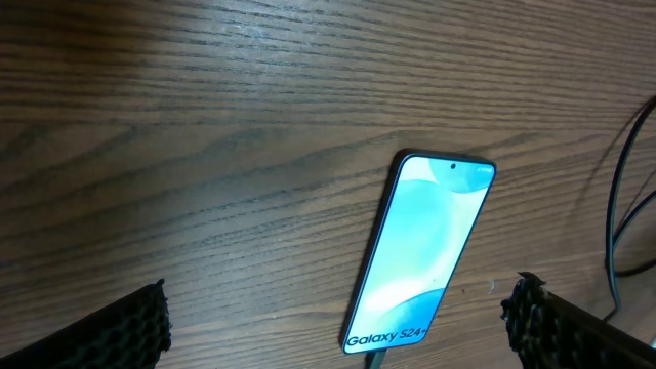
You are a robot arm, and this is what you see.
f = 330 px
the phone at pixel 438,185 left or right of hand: Right
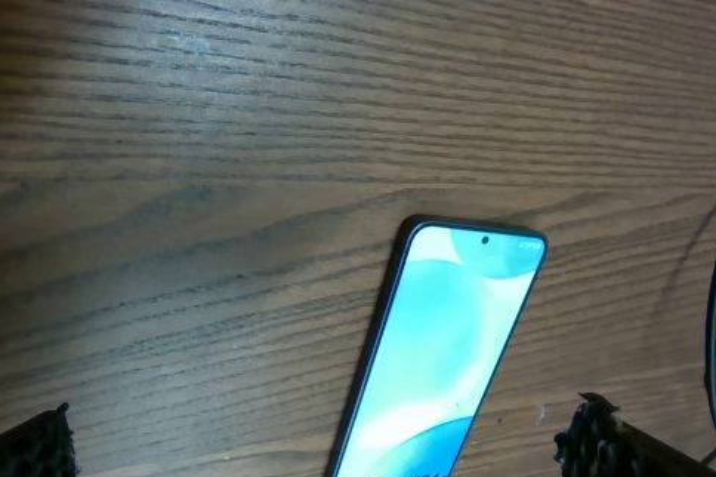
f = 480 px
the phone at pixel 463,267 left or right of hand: Right
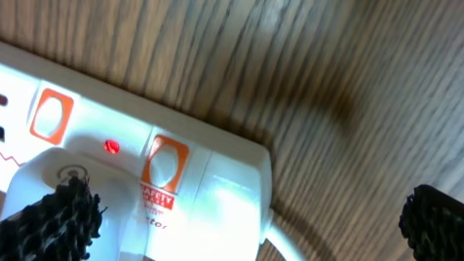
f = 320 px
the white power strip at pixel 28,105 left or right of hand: Left
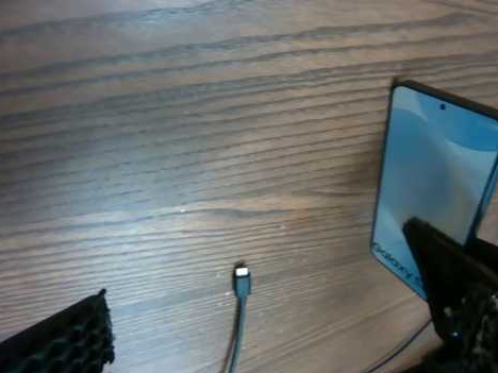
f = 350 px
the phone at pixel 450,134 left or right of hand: Right
